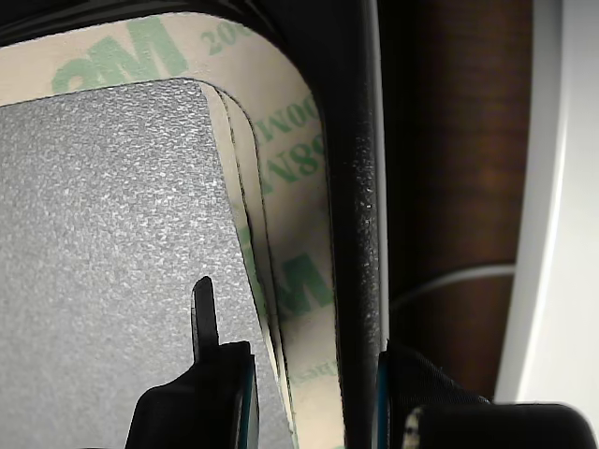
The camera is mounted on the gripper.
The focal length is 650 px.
The Euclidean distance from the surface at (123, 43) to the surface at (306, 413) measures eighty-four millimetres.
The segment joining the surface at (293, 151) and the surface at (575, 153) has a length of one hundred eighteen millimetres.
The surface at (179, 94) has a depth from the camera of one hundred twenty-nine millimetres.
The distance between the lens and the surface at (293, 151) is one hundred one millimetres.
The depth of the surface at (306, 413) is one hundred thirty-three millimetres.
Between the surface at (310, 354) and the surface at (179, 94), the distance is fifty-nine millimetres.
The camera sees the surface at (310, 354) at a depth of one hundred twenty-three millimetres.
